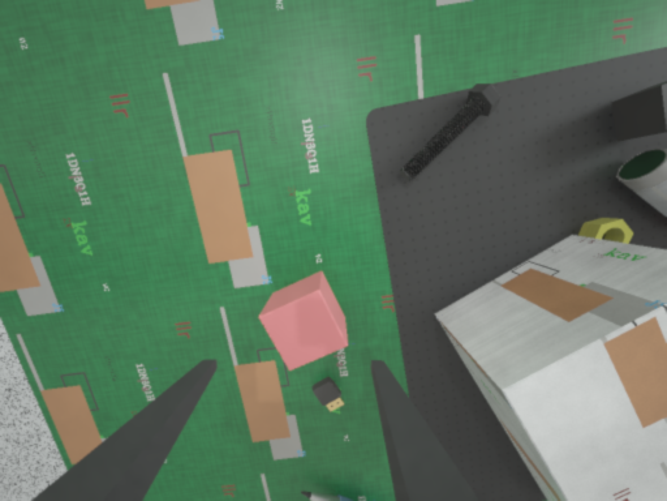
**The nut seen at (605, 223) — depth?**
18.6 cm.

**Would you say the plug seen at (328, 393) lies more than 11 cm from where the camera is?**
Yes

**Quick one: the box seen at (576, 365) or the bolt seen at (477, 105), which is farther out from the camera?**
The bolt, by depth.

